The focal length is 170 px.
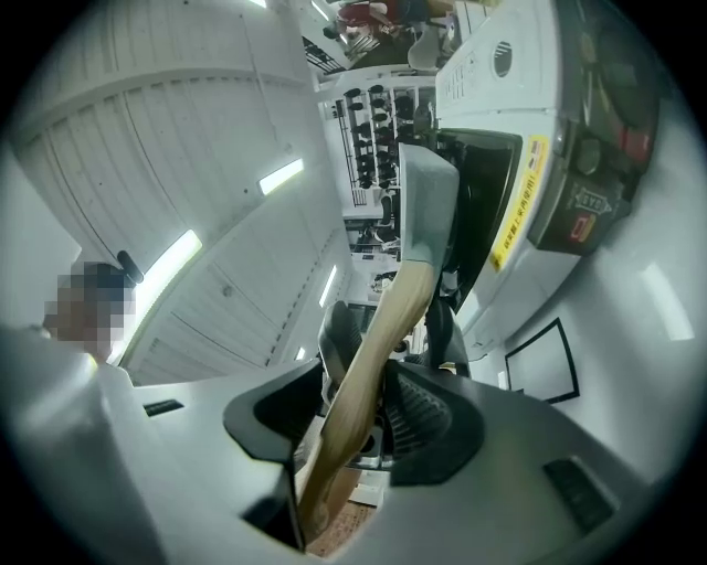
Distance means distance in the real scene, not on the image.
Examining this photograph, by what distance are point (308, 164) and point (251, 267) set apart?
7.422 ft

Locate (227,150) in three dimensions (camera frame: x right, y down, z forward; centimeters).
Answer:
(-146.4, -153.0, 139.7)

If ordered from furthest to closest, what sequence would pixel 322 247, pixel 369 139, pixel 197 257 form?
pixel 322 247
pixel 369 139
pixel 197 257

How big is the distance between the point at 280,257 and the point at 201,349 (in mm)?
1763

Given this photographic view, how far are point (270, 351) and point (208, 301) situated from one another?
1.472 m

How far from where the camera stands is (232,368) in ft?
6.160

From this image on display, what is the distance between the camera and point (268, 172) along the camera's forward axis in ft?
6.826

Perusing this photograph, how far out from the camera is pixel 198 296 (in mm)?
1445

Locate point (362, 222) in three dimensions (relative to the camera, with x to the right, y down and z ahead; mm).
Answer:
(296, -1491, 4163)

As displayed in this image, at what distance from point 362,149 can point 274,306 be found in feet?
10.411

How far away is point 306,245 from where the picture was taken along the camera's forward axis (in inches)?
130.47

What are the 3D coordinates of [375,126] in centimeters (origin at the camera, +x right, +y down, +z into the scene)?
(39.2, -255.3, 217.7)

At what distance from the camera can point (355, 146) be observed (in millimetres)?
2531

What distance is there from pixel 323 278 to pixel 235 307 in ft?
6.643

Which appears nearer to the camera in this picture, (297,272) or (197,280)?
(197,280)

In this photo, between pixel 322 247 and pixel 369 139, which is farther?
pixel 322 247

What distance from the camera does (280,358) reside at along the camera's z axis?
8.705 ft

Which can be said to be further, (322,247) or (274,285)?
(322,247)

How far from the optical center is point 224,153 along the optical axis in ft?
4.559

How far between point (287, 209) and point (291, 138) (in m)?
1.262

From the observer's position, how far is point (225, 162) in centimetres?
144.4

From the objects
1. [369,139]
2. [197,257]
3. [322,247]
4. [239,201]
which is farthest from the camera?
[322,247]

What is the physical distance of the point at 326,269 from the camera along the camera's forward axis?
3805 mm
